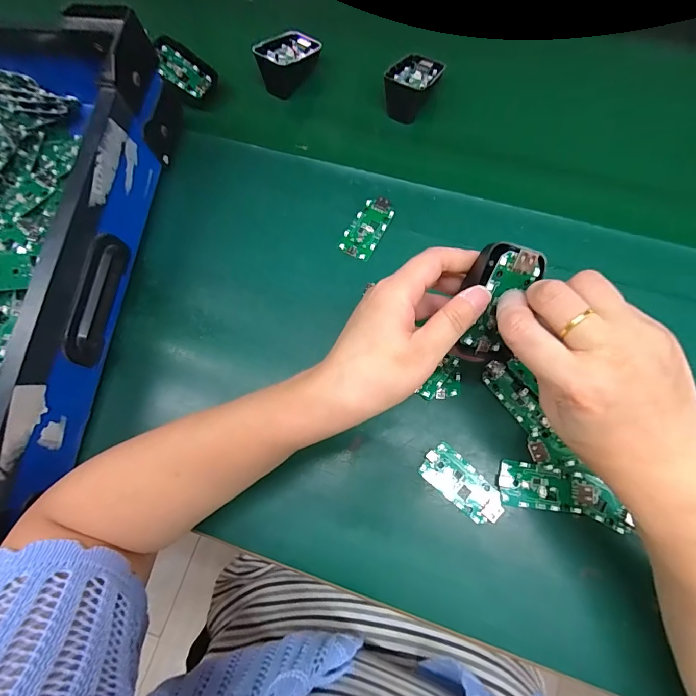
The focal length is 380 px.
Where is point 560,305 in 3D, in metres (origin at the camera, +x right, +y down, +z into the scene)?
(0.102, -0.020, 0.185)

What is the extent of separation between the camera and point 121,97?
1.005 ft

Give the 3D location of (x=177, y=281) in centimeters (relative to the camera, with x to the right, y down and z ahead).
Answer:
(-15.7, -6.1, 35.4)

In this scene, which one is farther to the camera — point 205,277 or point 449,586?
point 205,277

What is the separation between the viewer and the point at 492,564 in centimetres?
27.3

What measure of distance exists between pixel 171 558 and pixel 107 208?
3.001 ft

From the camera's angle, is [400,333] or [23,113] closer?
[400,333]

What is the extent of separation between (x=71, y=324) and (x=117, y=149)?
5.80 inches

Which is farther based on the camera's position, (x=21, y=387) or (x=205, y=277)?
(x=205, y=277)

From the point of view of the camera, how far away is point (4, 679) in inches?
5.87

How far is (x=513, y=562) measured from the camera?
273 mm

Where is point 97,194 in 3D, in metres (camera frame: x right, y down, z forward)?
(-0.191, -0.118, 0.294)

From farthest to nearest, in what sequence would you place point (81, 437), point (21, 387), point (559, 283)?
point (81, 437)
point (21, 387)
point (559, 283)

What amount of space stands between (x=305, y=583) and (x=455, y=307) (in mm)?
298

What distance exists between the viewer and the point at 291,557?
28.4cm

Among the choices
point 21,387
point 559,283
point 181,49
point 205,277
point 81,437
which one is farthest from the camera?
point 181,49

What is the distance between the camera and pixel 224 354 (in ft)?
1.087

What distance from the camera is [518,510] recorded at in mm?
282

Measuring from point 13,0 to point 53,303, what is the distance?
1198mm

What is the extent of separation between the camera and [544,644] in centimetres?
25.5

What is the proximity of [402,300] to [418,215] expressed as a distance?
0.611 ft

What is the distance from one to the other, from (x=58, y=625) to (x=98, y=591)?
2.3cm

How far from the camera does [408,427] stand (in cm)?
30.5
